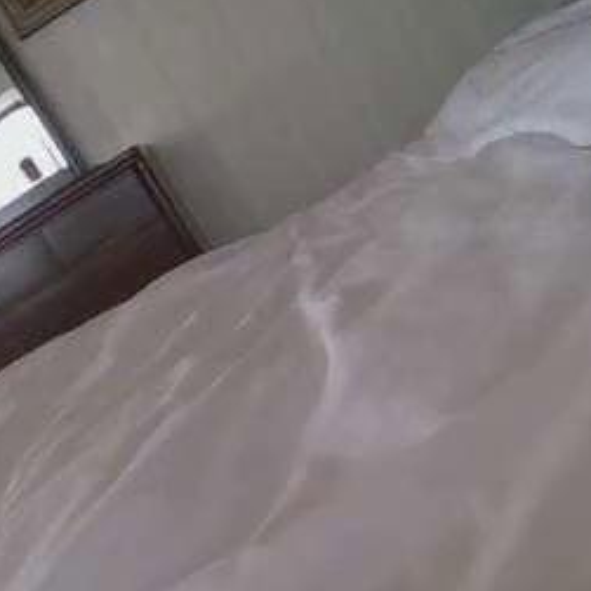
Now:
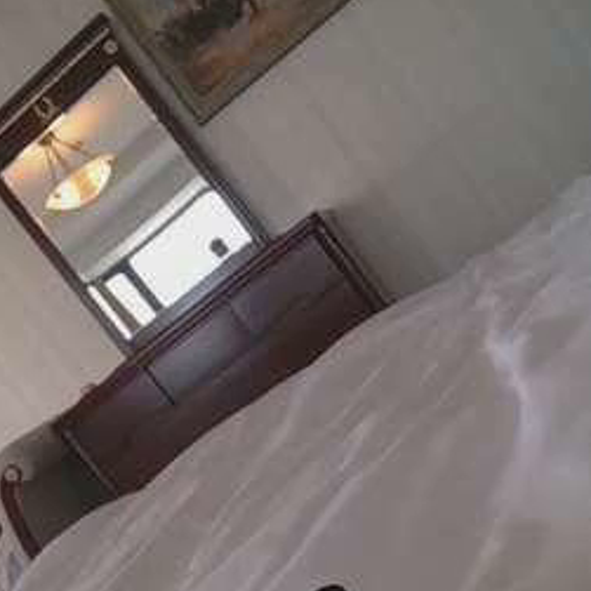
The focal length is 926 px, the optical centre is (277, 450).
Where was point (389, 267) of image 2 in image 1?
[206, 211]
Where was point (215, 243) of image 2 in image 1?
[25, 163]
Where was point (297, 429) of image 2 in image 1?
[115, 364]
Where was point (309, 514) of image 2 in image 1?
[133, 442]
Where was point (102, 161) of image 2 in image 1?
out of view
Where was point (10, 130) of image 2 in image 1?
out of view
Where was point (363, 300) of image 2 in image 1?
[178, 242]
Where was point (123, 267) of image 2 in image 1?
out of view
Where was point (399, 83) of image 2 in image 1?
[228, 27]
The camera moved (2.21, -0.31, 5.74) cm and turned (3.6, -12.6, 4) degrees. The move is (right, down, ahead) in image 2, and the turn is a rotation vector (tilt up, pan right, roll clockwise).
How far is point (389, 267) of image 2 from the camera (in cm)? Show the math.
In image 1: (206, 211)
Lens distortion: small
Without the rotation = (206, 211) rotated by (-3.6, 12.6, -4) degrees = (396, 270)
Parallax in x = 396 - 389 = 7 px, too small to triangulate
Estimated depth ≈ 333.1 cm
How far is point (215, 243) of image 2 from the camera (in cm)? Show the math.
In image 1: (25, 163)
Lens distortion: small
Without the rotation = (25, 163) rotated by (-3.6, 12.6, -4) degrees = (221, 245)
Parallax in x = 221 - 215 = 6 px, too small to triangulate
Estimated depth ≈ 336.9 cm
